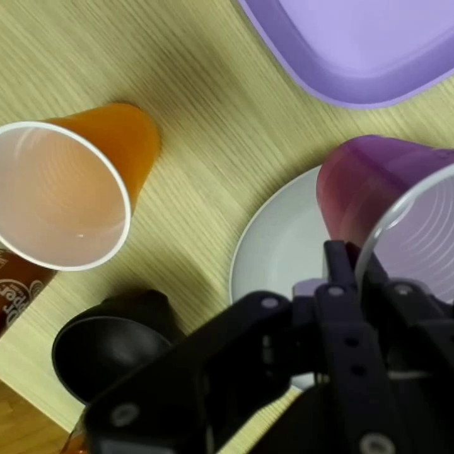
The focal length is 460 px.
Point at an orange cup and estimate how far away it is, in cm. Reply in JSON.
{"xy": [60, 169], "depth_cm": 32.3}
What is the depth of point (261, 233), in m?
0.383
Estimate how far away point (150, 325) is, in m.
0.373
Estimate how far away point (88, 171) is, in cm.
34.9
